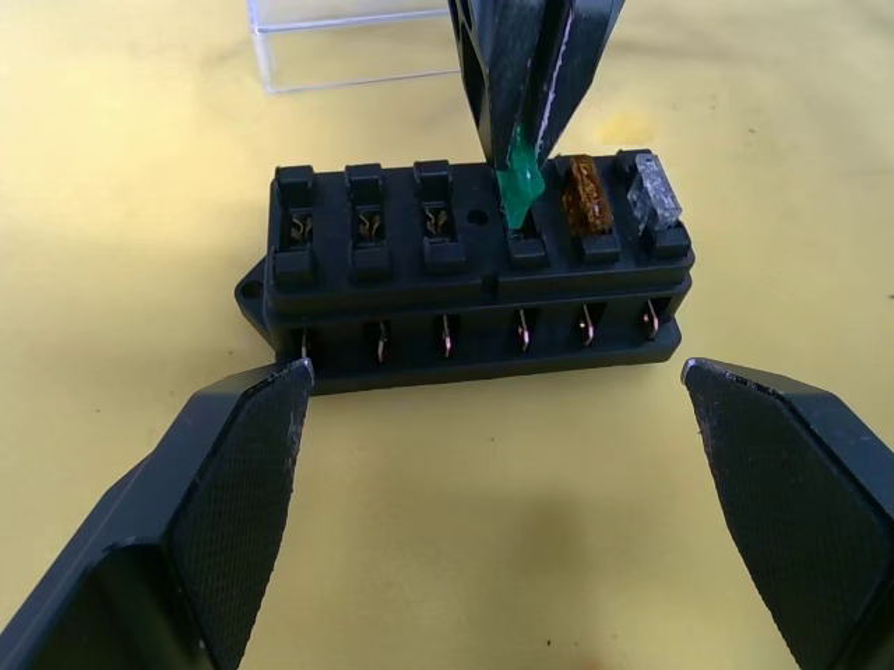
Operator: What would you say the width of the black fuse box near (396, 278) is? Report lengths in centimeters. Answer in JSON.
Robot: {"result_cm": 5.5}
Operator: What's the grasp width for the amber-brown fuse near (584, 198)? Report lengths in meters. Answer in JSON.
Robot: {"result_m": 0.010}
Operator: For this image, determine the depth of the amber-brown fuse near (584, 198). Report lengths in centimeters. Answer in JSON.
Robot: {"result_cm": 12.9}
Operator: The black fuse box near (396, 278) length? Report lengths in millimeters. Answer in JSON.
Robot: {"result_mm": 115}
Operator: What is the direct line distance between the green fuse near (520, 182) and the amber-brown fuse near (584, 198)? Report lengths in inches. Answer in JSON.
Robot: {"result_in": 0.9}
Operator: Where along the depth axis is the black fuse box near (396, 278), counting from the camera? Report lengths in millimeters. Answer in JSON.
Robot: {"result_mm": 124}
